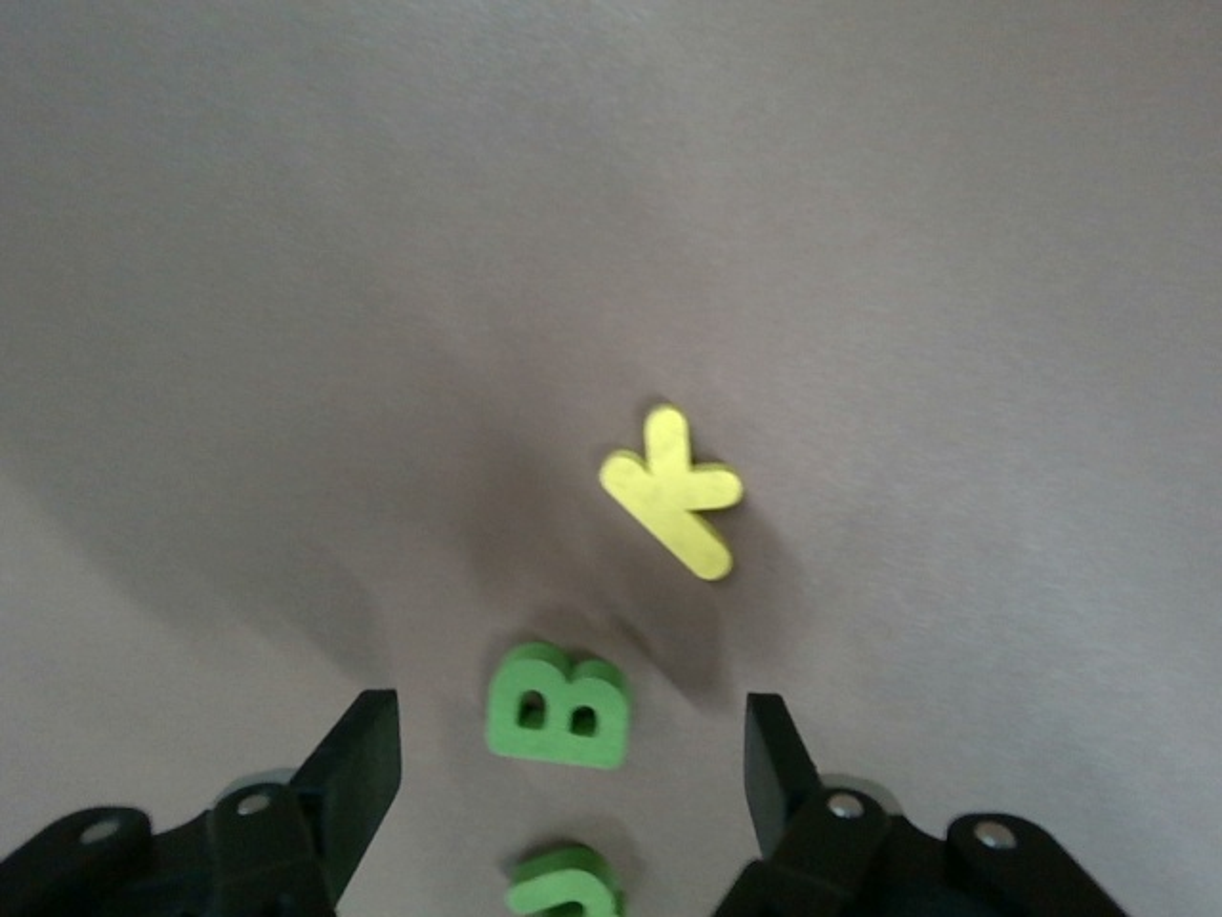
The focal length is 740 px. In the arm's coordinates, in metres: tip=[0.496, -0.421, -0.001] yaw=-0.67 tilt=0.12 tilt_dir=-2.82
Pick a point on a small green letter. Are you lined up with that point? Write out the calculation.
Small green letter: at (558, 711)
Spot straight below the gripper: (570, 746)
Error right in the picture ≈ -0.002 m
Error up in the picture ≈ 0.009 m
Picture right, in the arm's axes = (cos(yaw), sin(yaw)) = (cos(-0.67), sin(-0.67)) = (0.784, -0.621)
Picture up, in the arm's axes = (-sin(yaw), cos(yaw)) = (0.621, 0.784)
Move = error right · picture right + error up · picture up = -0.002 · (0.784, -0.621) + 0.009 · (0.621, 0.784) = (0.004, 0.008) m
Goal = tip + move = (0.496, -0.421) + (0.004, 0.008) = (0.500, -0.413) m
Length of the move = √(0.004² + 0.008²) = 0.009 m
Lined up (within 0.02 m)? 0.009 < 0.02, so yes
